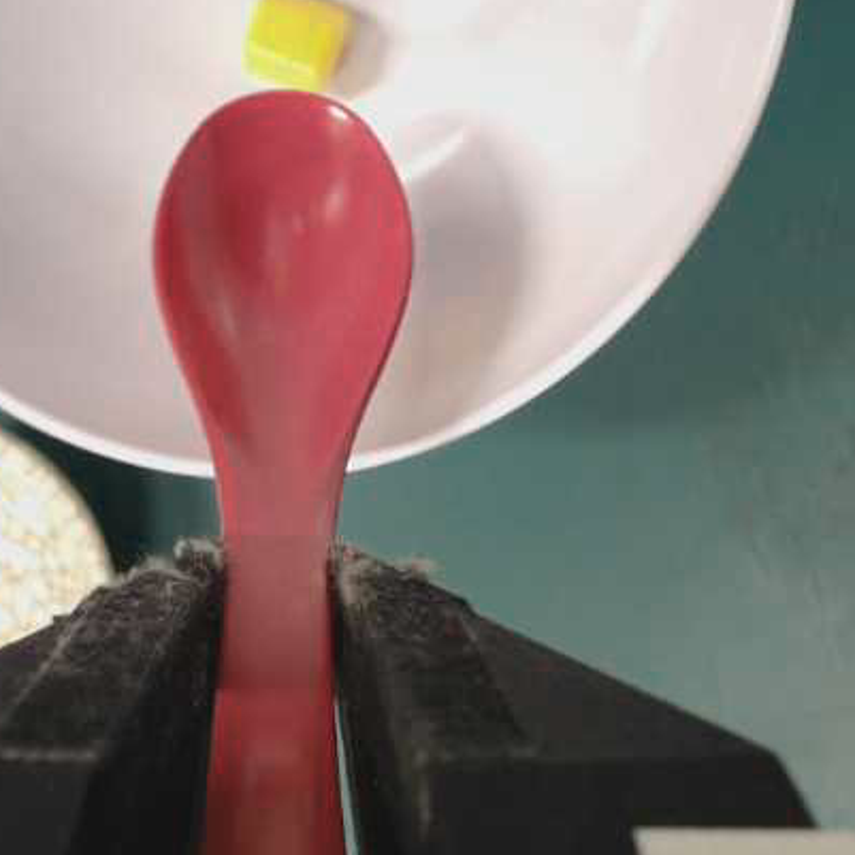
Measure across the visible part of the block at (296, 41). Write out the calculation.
Real size: about 1.6 cm
Edges: (249, 27), (343, 56)
Size in the image = sqrt((343 - 249)^2 + (56 - 27)^2) = 98 px
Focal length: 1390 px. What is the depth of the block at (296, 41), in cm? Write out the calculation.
Distance from the camera = focal length * real size / size in the image = 1390 * 1.6 / 98 = 22.7 cm
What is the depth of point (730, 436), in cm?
26.6
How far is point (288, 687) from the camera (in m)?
0.155
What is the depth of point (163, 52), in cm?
24.2
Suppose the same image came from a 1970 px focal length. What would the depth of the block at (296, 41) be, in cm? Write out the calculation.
Distance from the camera = focal length * real size / size in the image = 1970 * 1.6 / 98 = 32.2 cm
